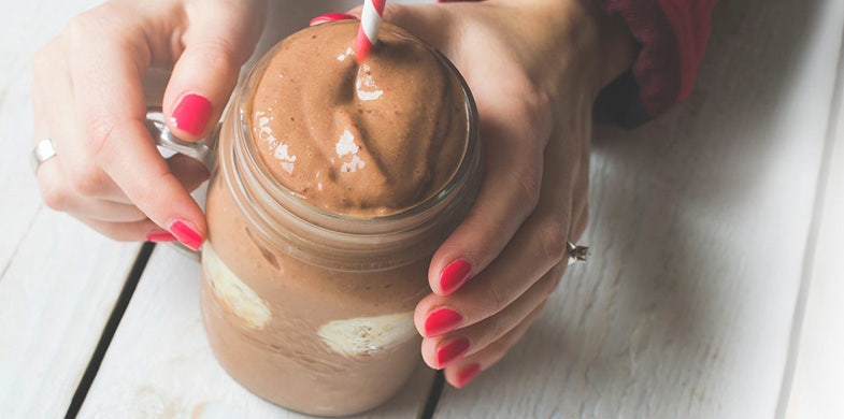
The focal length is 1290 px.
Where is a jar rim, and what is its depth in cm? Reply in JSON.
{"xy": [340, 216], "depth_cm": 37.0}
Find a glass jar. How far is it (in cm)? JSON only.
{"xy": [317, 276], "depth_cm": 40.0}
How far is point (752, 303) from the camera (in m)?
0.536
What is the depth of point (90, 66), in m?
0.447
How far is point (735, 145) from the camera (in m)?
0.572
